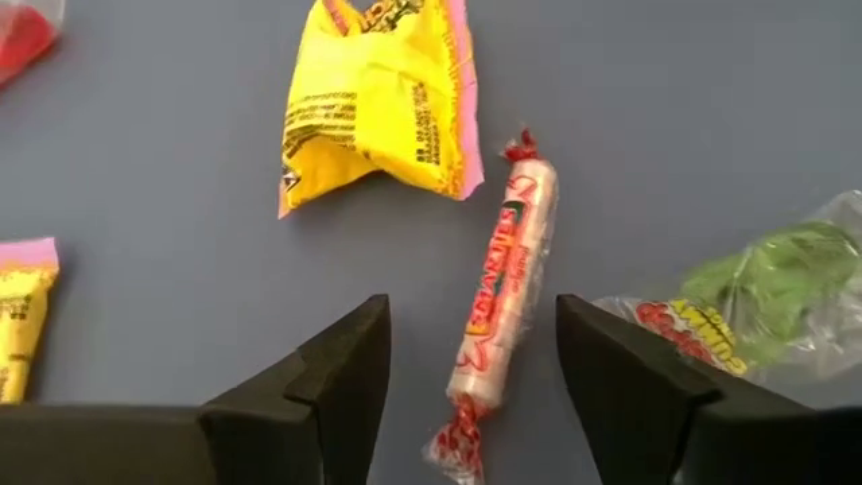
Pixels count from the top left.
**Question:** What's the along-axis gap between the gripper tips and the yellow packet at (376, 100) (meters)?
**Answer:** about 0.020 m

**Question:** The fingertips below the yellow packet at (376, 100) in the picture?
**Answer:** yes

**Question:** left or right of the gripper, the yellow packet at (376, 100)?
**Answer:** left

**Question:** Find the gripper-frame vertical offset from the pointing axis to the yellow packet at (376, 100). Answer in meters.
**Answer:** up 0.052 m

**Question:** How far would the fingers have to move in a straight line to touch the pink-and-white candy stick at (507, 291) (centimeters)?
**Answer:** about 1.2 cm

